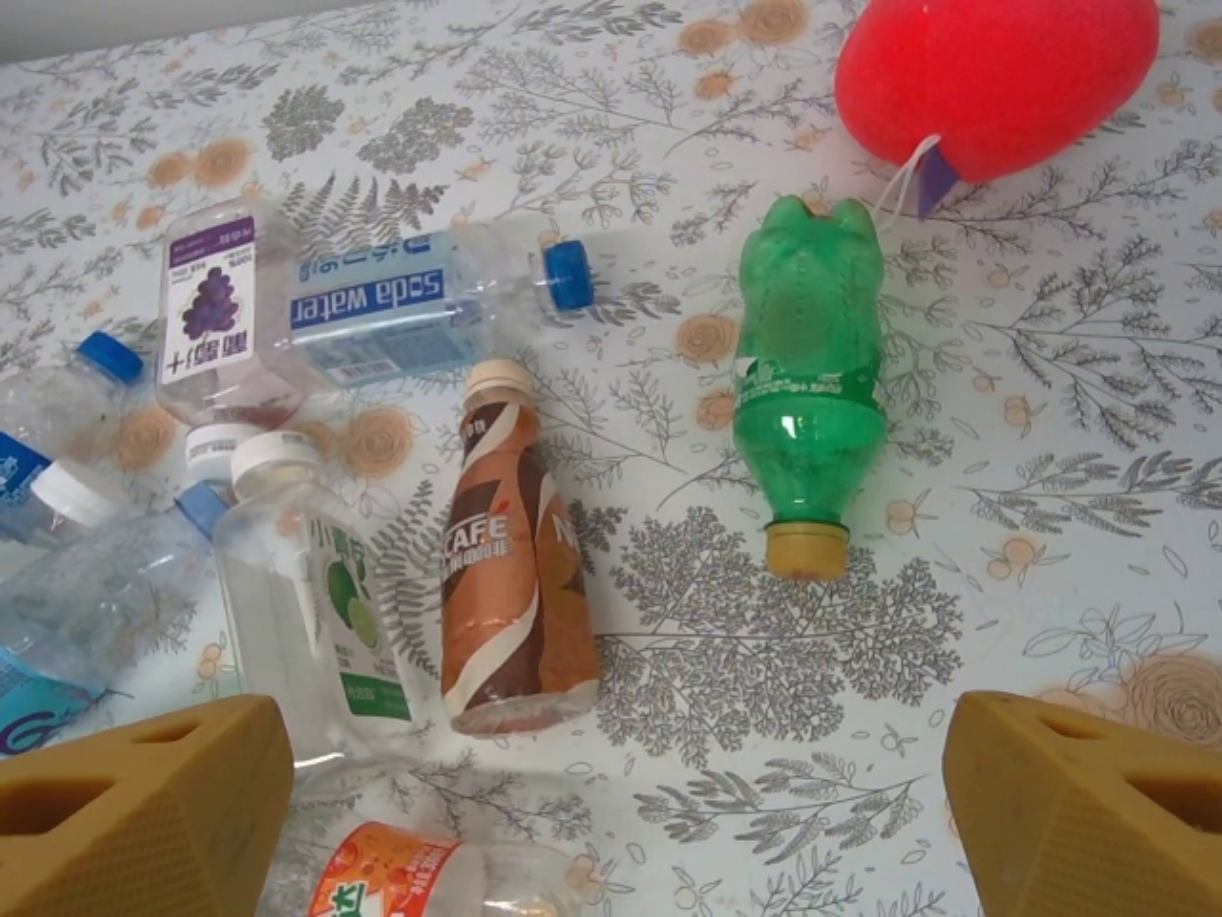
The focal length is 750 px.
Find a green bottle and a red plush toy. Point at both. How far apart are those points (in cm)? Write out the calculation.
Green bottle: pixel (812, 373), depth ≈ 28.5 cm
Red plush toy: pixel (993, 79), depth ≈ 29.4 cm
Difference in the image plane ≈ 13.9 cm
Depth difference = 29.4 − 28.5 = 0.9 cm
Distance = √(difference in the image plane² + depth difference²) = √(13.9² + 0.9²) = 13.9 cm
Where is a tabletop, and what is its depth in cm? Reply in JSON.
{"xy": [764, 652], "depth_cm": 31.1}
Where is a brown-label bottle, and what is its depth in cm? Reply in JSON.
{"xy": [512, 575], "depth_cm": 28.3}
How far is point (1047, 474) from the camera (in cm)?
31.2
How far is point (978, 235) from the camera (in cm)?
35.7
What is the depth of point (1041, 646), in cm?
29.0
